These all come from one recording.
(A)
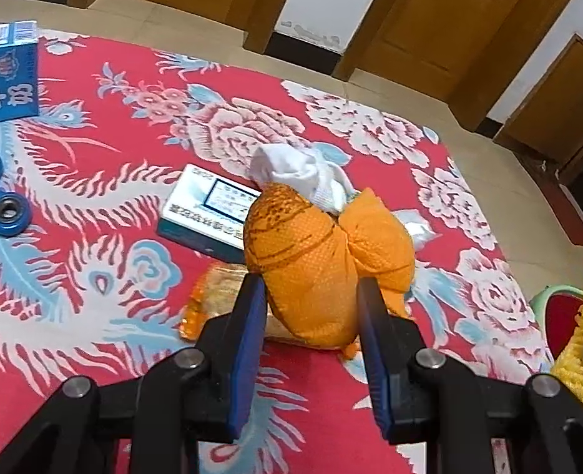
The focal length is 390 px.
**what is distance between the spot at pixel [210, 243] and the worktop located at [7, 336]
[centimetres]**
Approximately 13.0 centimeters.

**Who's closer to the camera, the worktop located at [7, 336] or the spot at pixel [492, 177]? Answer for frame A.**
The worktop located at [7, 336].

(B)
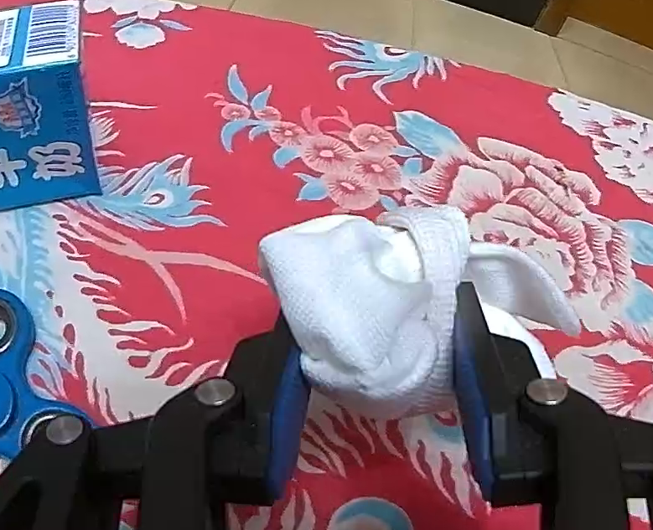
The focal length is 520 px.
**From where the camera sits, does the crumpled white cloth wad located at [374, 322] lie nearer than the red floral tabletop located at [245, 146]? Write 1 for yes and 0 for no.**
1

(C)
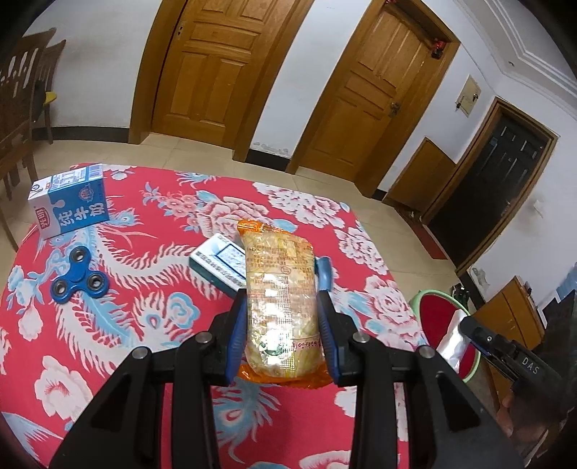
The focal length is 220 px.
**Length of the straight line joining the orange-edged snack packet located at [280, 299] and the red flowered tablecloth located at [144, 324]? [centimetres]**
Approximately 14.1 centimeters.

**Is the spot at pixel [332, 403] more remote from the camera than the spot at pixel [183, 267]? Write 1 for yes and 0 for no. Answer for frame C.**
0

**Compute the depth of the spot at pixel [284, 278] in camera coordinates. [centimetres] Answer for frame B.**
Approximately 9.9 centimeters.

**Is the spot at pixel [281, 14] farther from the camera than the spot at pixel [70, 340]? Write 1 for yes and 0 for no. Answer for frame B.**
1

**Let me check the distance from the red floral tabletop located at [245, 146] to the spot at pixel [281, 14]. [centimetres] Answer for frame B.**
Approximately 118.8 centimeters.

